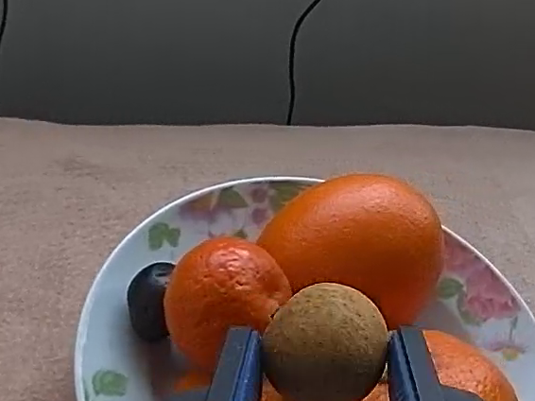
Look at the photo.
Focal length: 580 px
1. To decrease the gap between the dark plum and the small brown round fruit at (326, 346) by moving only the dark plum, do I sweep it right or left in the image?
right
2. If the small brown round fruit at (326, 346) were packed so it is in the same image column as the dark plum, would that mean pushing it left?
yes
3. Making a collage where they overlap and the real depth order is kept, which of the small brown round fruit at (326, 346) or the dark plum goes in front?
the small brown round fruit
4. With the camera turning rightward, would whatever is at the centre of the current view leave the shot earlier or later than the floral plate at (512, 313)?
earlier
5. If every pixel's x were replaced by width minus x, which side would the floral plate at (512, 313) land on, left or right?
left
